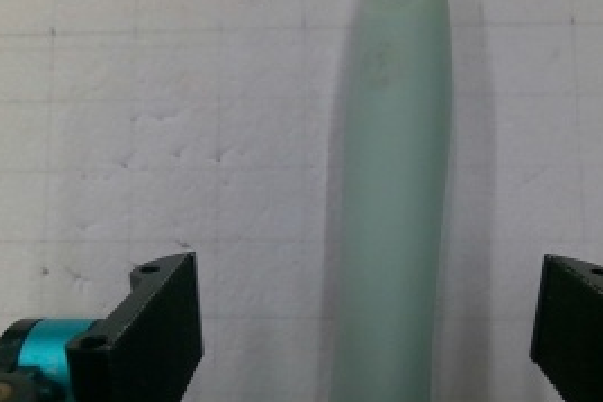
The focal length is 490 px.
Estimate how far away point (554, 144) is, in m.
0.13
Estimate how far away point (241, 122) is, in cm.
13.2
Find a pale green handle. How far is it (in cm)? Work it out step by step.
Pixel: (401, 75)
Edges: (345, 219), (439, 225)
Apparent span = √((439 - 345)² + (225 - 219)²) = 94 px
True span ≈ 2.1 cm
Depth = focal length × true span / apparent span = 490 × 2.1 / 94 = 10.9 cm
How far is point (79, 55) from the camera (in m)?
0.14
